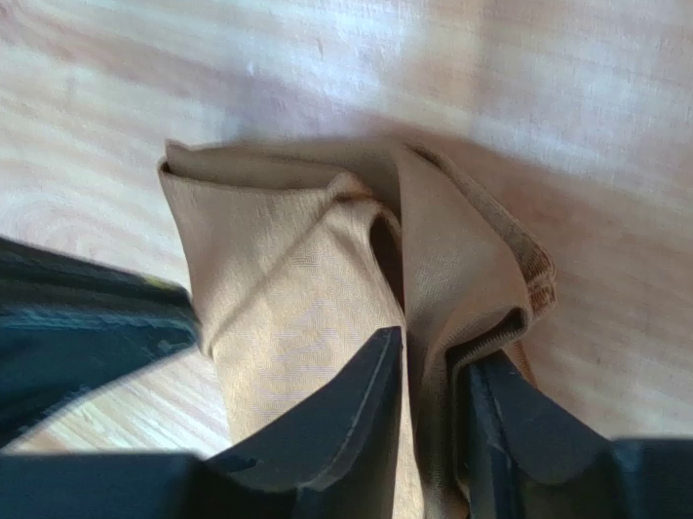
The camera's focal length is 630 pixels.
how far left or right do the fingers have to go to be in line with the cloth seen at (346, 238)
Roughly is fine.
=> left 22 millimeters
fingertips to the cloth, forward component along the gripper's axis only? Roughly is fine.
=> 34 millimeters
